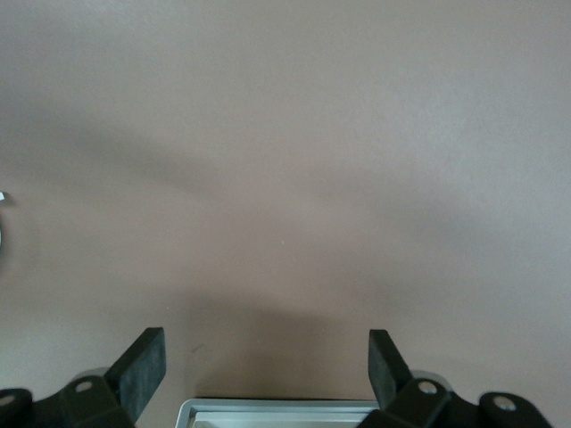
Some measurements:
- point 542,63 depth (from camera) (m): 0.336
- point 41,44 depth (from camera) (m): 0.307
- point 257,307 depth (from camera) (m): 0.413
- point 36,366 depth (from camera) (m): 0.425
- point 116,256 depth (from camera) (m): 0.380
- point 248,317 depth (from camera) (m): 0.417
